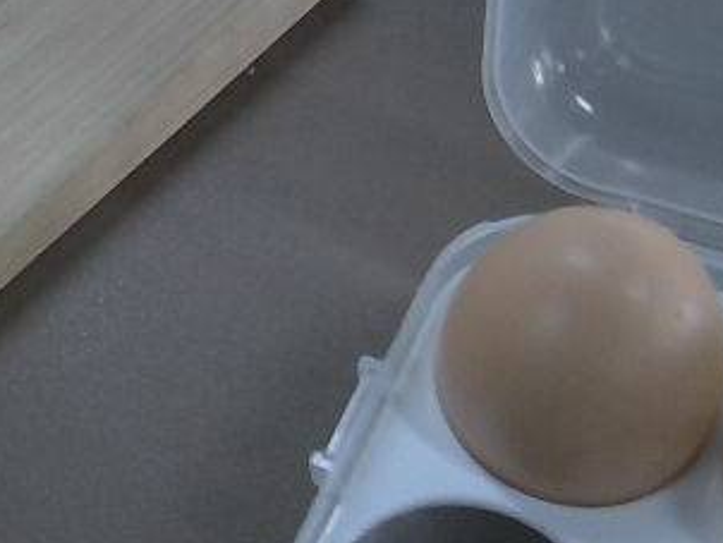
At what distance from the camera does the point at (441,41) appear (mm)?
roughly 266mm
Depth difference? the point at (101,156) vs. the point at (345,453). Answer in mm.
roughly 52mm
Distance of the point at (247,520) relative to the point at (441,41) (mm)?
roughly 124mm
Estimate the distance from the camera to the point at (247,520). Answer in mm.
roughly 205mm
Distance of the point at (242,517) from the lens (mm)?
roughly 205mm
